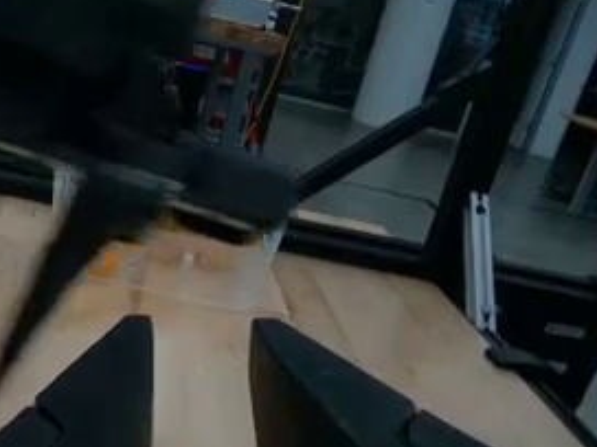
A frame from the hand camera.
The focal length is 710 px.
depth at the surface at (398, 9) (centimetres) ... 516.8
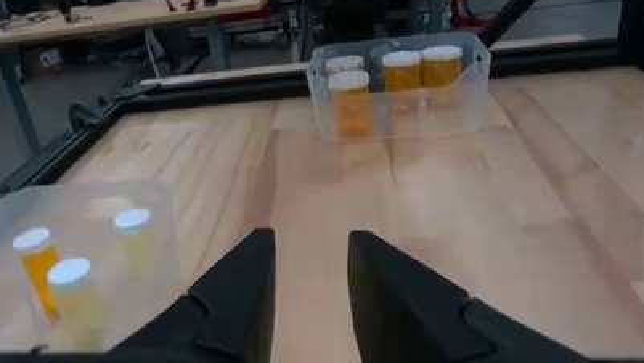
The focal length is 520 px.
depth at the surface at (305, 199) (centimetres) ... 50.5
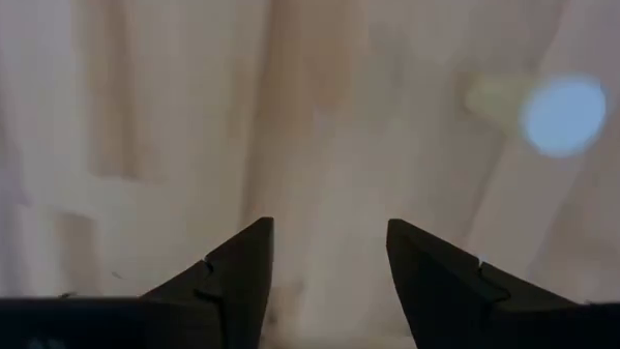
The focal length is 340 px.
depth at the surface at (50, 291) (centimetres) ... 22.1
